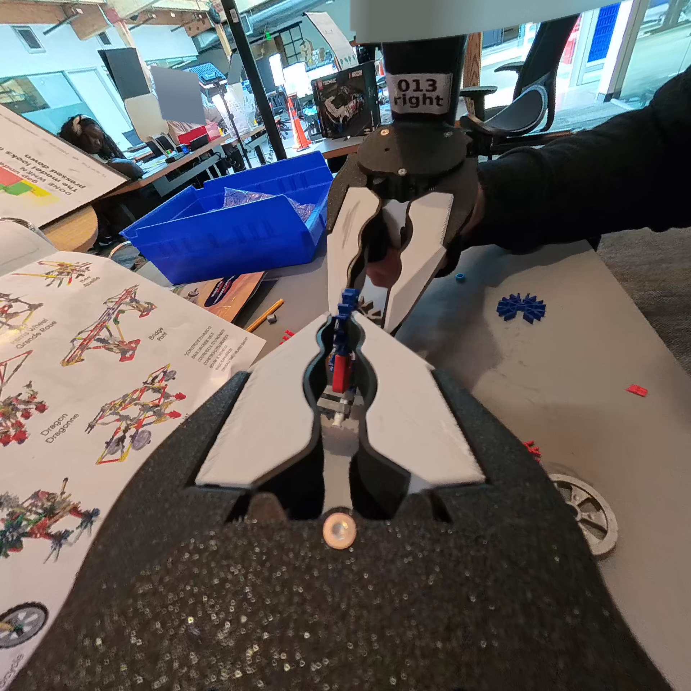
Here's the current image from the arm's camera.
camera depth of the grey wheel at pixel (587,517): 0.150 m
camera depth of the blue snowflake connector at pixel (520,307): 0.265 m
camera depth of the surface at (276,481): 0.064 m
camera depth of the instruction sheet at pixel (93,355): 0.146 m
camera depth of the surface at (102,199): 1.980 m
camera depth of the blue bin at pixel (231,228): 0.406 m
